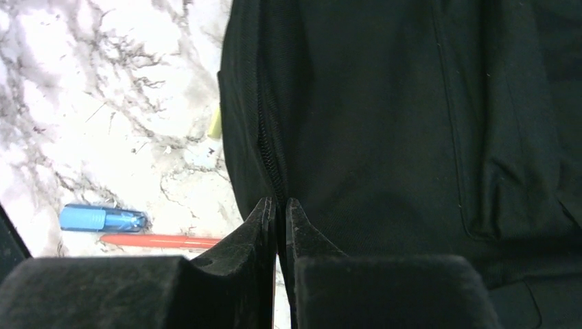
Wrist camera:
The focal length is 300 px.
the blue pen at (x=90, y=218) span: 85 mm
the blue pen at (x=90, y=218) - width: 23 mm
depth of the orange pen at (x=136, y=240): 292 mm
